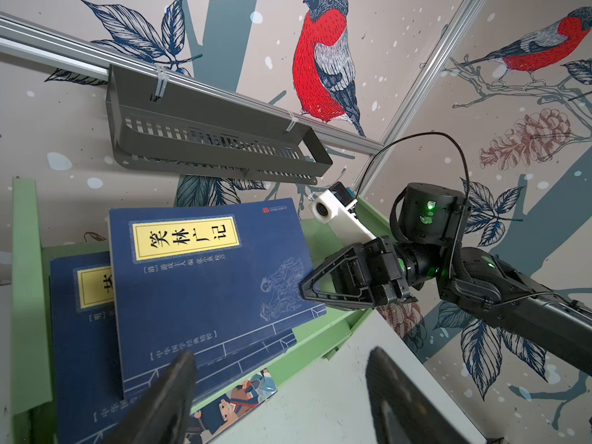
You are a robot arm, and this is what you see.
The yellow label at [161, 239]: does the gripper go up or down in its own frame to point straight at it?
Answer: Down
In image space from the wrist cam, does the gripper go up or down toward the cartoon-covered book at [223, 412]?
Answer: Down
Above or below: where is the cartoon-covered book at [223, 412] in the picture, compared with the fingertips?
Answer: Below
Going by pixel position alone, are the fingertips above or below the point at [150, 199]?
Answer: Below
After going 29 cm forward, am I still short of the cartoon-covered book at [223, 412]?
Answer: No
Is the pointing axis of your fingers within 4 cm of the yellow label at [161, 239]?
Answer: No
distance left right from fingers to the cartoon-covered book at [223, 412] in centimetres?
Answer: 6.9 cm left
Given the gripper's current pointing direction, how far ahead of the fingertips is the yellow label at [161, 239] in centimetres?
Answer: 12.1 cm
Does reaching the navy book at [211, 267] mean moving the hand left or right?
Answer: Left
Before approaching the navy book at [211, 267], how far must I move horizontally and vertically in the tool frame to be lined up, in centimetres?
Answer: 6.0 cm left / 5.2 cm down
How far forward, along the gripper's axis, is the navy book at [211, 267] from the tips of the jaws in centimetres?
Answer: 12.3 cm
